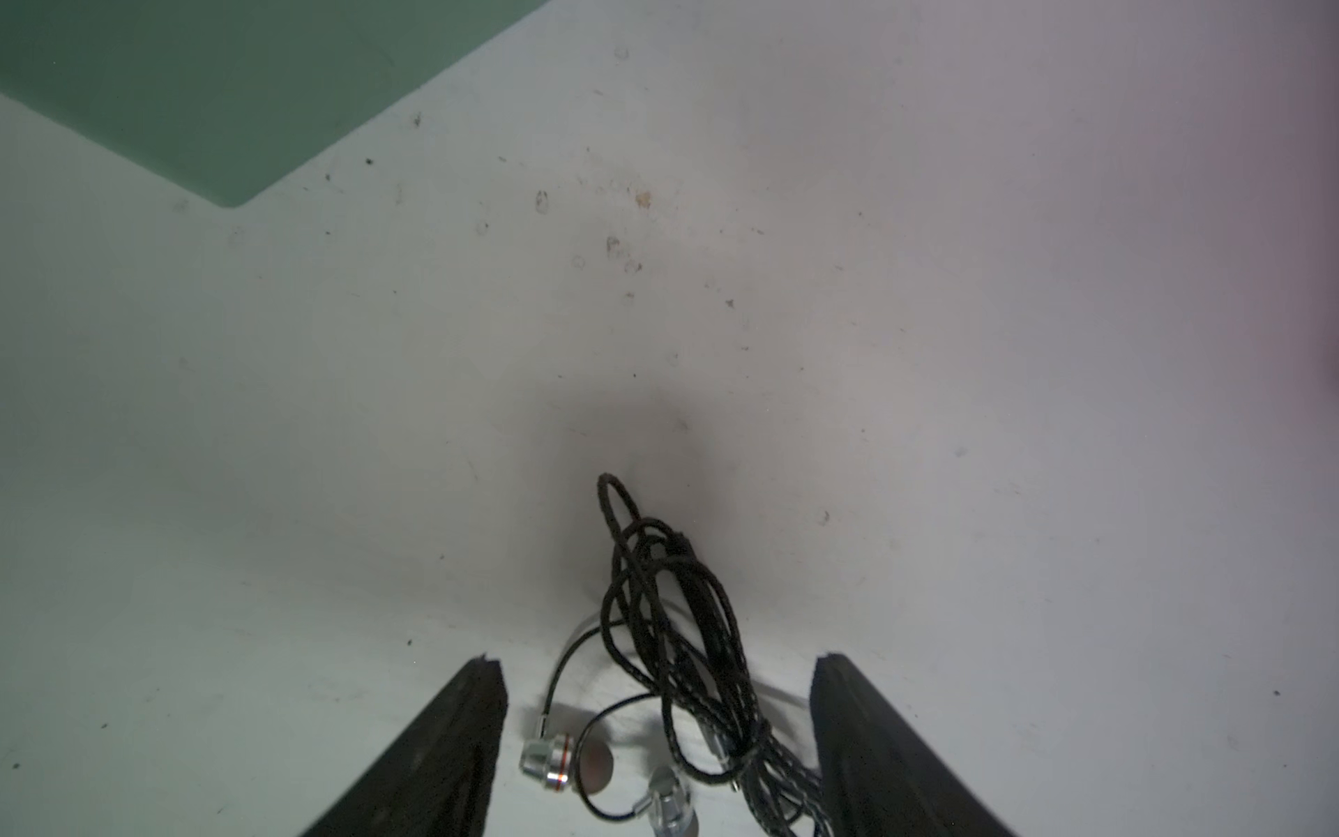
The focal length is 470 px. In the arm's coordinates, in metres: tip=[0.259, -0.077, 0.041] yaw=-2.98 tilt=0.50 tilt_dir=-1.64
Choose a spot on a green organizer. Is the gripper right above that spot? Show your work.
Green organizer: pixel (211, 88)
Where the gripper would land: (649, 626)
Gap right in the image ≈ -0.086 m
Gap up in the image ≈ 0.108 m
Image right, in the arm's axes = (cos(yaw), sin(yaw)) = (cos(-2.98), sin(-2.98)) = (-0.987, -0.161)
Image up, in the arm's axes = (-sin(yaw), cos(yaw)) = (0.161, -0.987)
Move = gap right × image right + gap up × image up = -0.086 × (-0.987, -0.161) + 0.108 × (0.161, -0.987) = (0.102, -0.093) m
New position = tip + move = (0.259, -0.077) + (0.102, -0.093) = (0.361, -0.170) m
Length of the move = √(0.102² + (-0.093)²) = 0.138 m
Lined up (within 0.02 m)? 0.138 ≥ 0.02, so no
